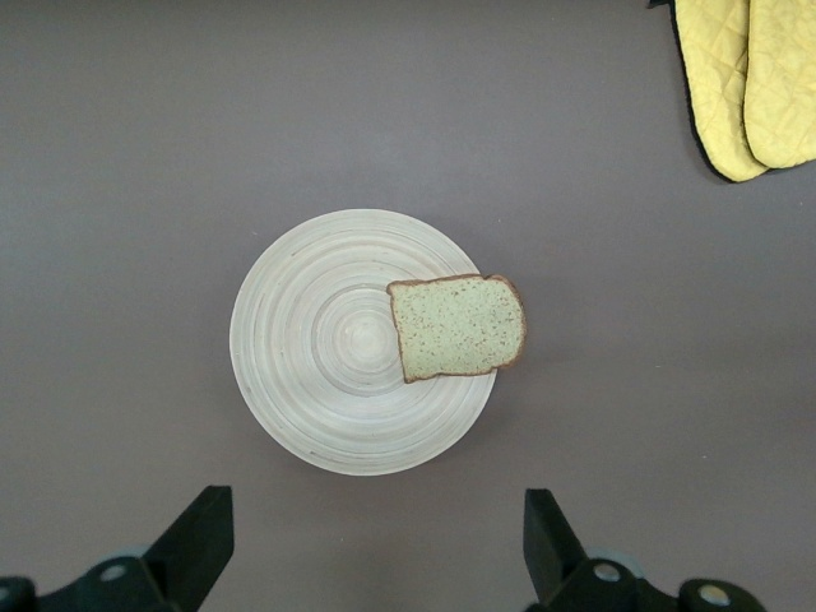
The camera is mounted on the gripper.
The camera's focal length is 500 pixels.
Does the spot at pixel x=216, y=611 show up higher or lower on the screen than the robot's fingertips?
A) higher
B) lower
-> B) lower
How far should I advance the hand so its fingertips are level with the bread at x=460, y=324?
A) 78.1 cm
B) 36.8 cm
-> B) 36.8 cm
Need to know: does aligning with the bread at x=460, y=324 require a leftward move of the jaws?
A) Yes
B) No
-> B) No
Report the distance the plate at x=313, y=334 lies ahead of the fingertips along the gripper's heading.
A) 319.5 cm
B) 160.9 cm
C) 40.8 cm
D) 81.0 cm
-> C) 40.8 cm
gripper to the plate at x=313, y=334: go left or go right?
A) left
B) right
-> A) left
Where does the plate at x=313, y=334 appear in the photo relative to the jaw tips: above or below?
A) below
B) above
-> B) above
